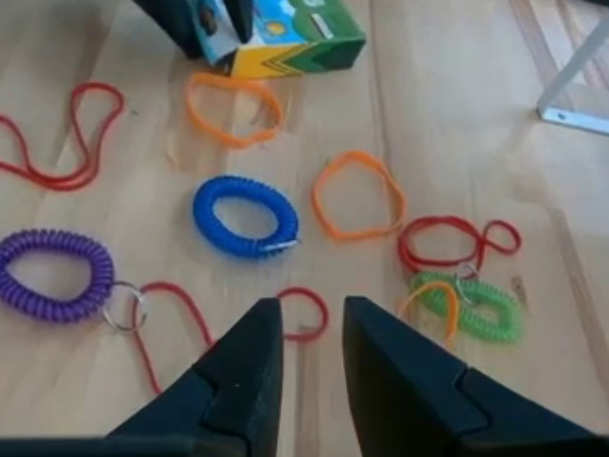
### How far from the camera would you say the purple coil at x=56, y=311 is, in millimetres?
226 mm

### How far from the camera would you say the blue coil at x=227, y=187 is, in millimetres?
293 mm

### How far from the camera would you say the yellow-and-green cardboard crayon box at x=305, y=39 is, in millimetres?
348 mm

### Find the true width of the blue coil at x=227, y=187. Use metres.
0.054 m

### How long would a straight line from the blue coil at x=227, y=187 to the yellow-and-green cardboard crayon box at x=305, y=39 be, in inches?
4.8 in

